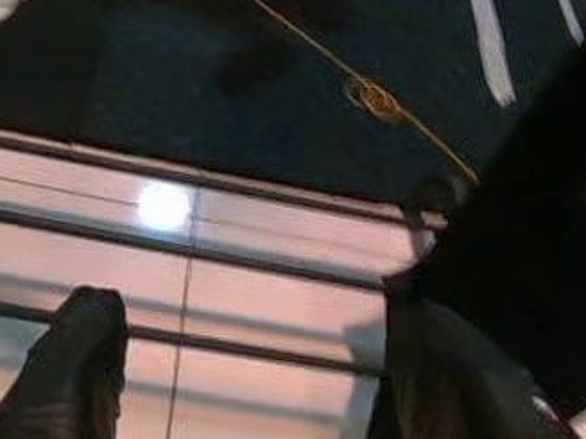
[INFO] pixel (393, 178) camera range: 113 cm
[INFO] measured distance pixel (291, 420) to pixel (266, 357): 8 cm
[INFO] pixel (291, 420) depth estimate: 82 cm
[INFO] farther from viewpoint pixel (131, 101) vs pixel (551, 434): Pixel (131, 101)
[INFO] pixel (266, 357) range from camera: 86 cm
[INFO] distance pixel (393, 178) to pixel (131, 101): 41 cm
